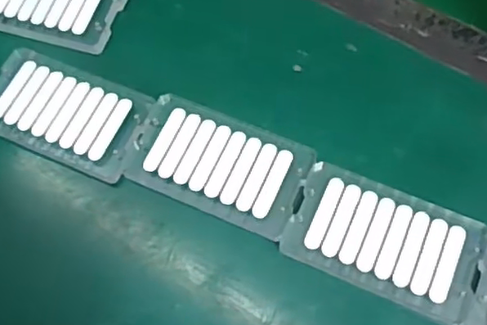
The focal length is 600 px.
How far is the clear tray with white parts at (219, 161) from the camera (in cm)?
41.6
